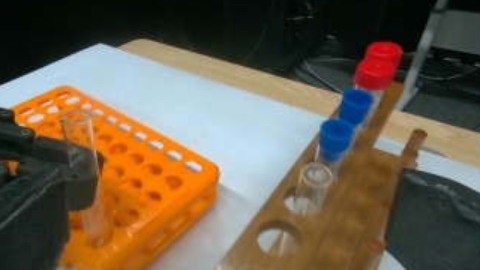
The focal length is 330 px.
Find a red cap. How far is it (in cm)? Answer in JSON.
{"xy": [375, 71], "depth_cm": 19.2}
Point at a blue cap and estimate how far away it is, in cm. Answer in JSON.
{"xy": [357, 98], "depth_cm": 18.2}
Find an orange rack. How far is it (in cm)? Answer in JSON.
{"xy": [159, 179], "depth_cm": 25.4}
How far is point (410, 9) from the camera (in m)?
1.73
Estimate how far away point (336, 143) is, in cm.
16.3
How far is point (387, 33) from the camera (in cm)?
185.3
